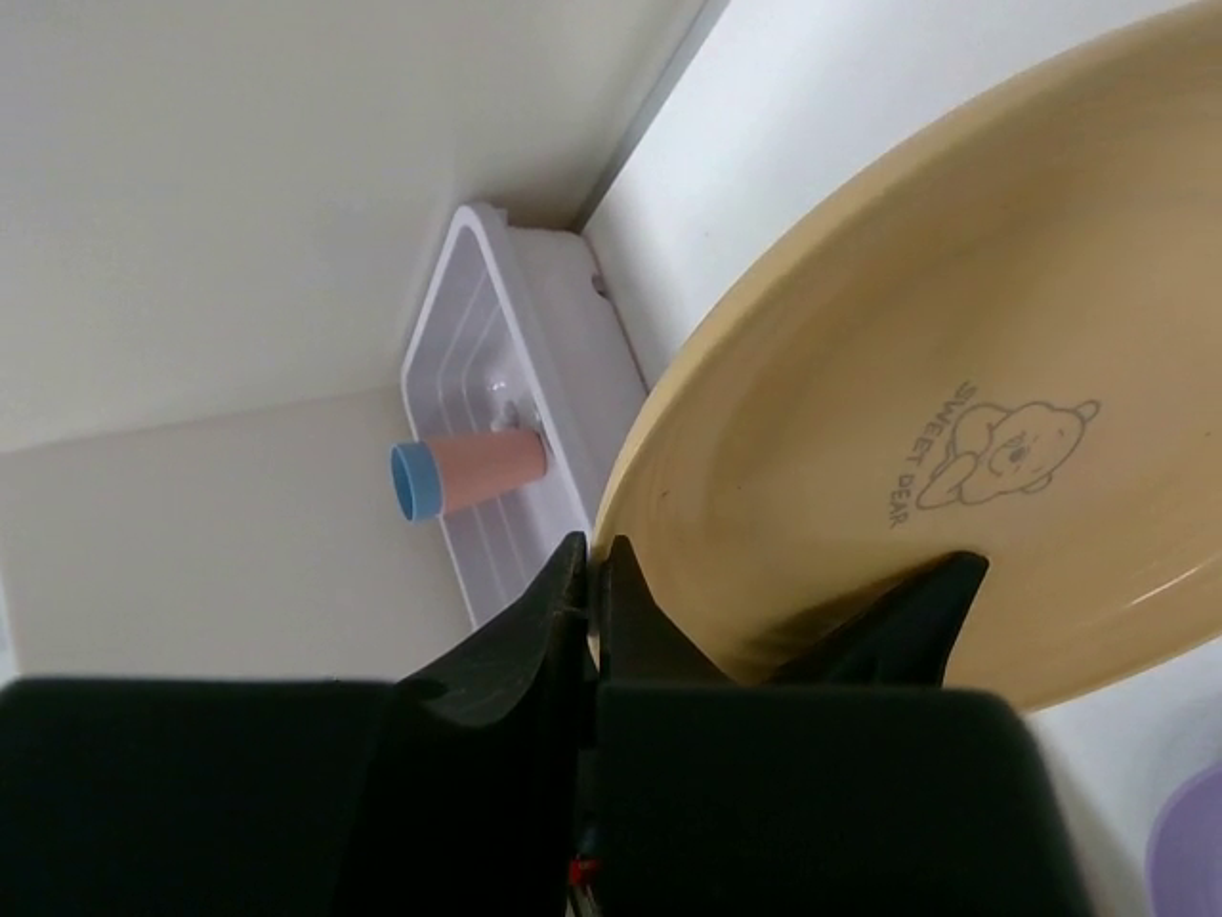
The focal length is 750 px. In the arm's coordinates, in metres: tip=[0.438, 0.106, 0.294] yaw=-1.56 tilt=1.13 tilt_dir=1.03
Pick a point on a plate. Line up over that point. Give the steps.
Plate: pixel (969, 362)
Where the gripper would land: (707, 520)
Offset right in the image ≈ 0.020 m
Offset up in the image ≈ 0.034 m
Image right, in the arm's axes = (cos(yaw), sin(yaw)) = (cos(-1.56), sin(-1.56)) = (0.011, -1.000)
Image up, in the arm's axes = (-sin(yaw), cos(yaw)) = (1.000, 0.011)
Move = offset right · image right + offset up · image up = 0.020 · (0.011, -1.000) + 0.034 · (1.000, 0.011) = (0.034, -0.020) m
Goal = tip + move = (0.438, 0.106) + (0.034, -0.020) = (0.472, 0.086) m
Length of the move = √(0.034² + (-0.020)²) = 0.039 m
Lined up to begin with (within 0.02 m)? 0.039 ≥ 0.02, so no
